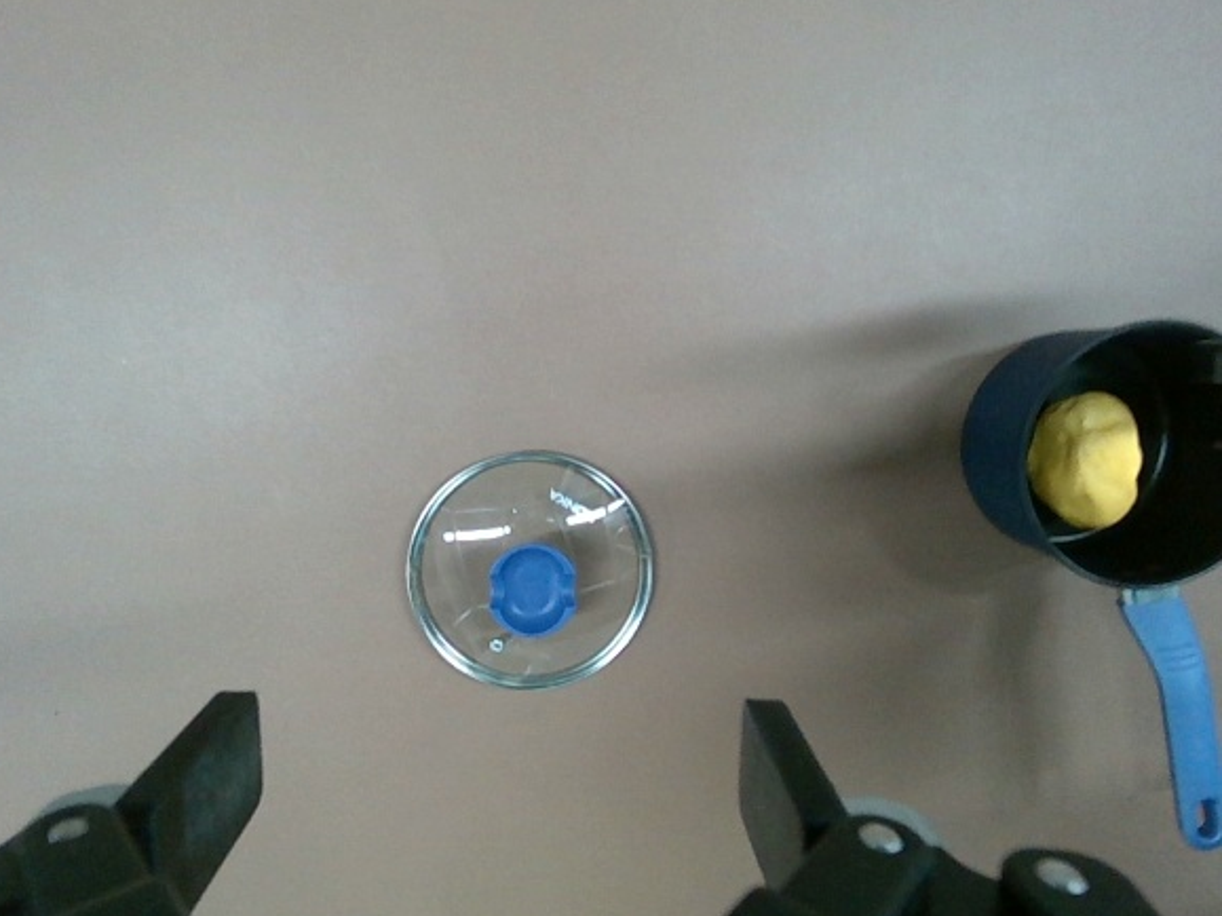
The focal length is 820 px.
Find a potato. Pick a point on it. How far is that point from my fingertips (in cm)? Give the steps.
Where the fingertips would meet: at (501, 746), depth ≈ 16.4 cm
Potato: at (1087, 456), depth ≈ 52.0 cm
Ahead = object depth - fingertip depth = 52.0 - 16.4 = 35.6 cm
Right of the fingertips ≈ 35.3 cm
Down from the fingertips ≈ -5.0 cm
Straight-line distance = √(ahead² + right² + down²) = √(35.6² + 35.3² + (-5.0)²) = 50.4 cm
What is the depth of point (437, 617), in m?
0.583
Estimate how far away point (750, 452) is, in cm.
58.0
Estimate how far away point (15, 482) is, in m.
0.561
